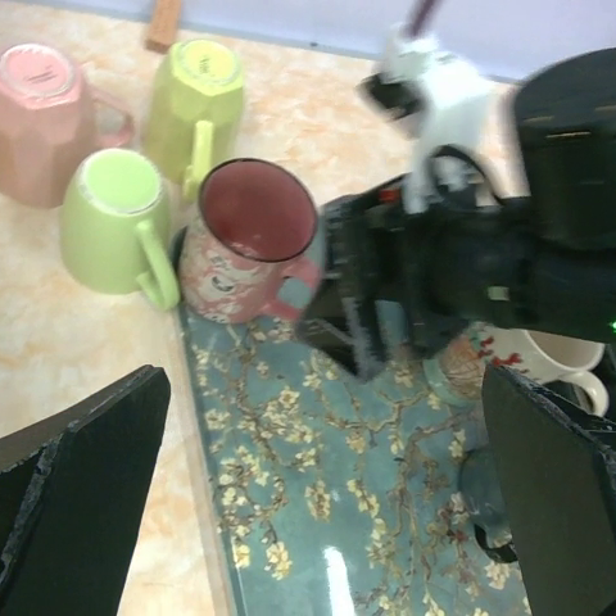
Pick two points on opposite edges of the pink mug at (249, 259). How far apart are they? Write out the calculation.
Real span ~ 12.9 cm
Opposite edges: (244, 159), (252, 319)
Span in pixels = sqrt((252 - 244)**2 + (319 - 159)**2) = 160 px
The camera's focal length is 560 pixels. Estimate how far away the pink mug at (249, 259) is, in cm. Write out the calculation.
Depth = focal length * real span / span in pixels = 560 * 12.9 / 160 = 45.1 cm
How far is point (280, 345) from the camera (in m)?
0.487
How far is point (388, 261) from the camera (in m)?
0.281
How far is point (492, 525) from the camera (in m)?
0.458
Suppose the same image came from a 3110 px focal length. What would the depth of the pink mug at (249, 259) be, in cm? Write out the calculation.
Depth = focal length * real span / span in pixels = 3110 * 12.9 / 160 = 250.7 cm
